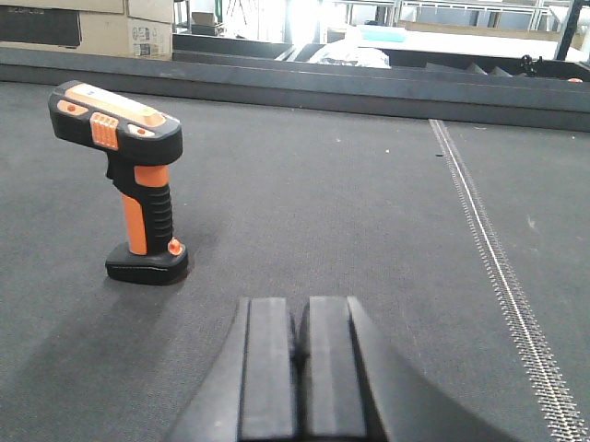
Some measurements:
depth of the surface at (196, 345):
0.382 meters
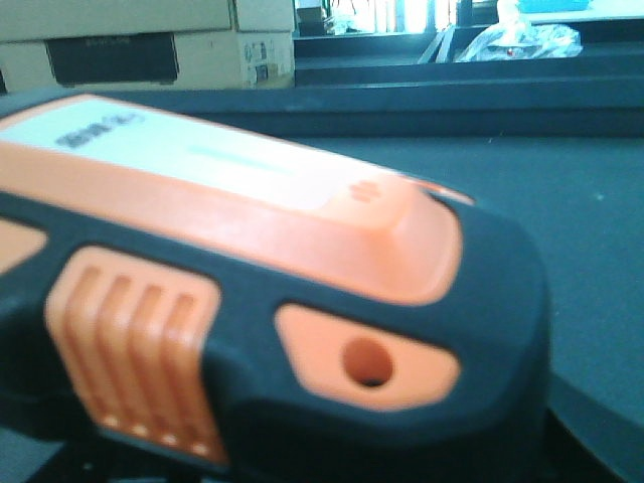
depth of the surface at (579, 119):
0.663 meters
